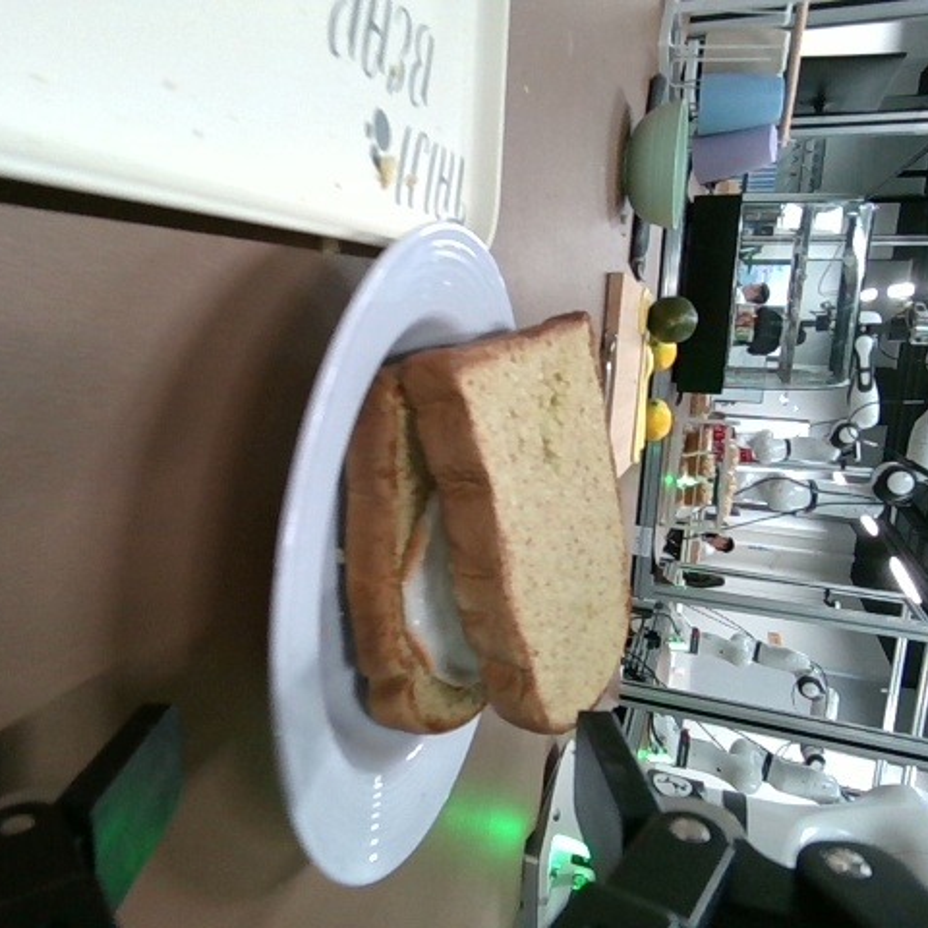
The top slice is where the plate @ (366, 783) has to end up. Which way does it move, left or right?

right

Starting from the top slice, which way in the image do you go to reach the plate @ (366, 783): up or down?

down

gripper goes 10cm forward, fingertips short of the top slice?

nope

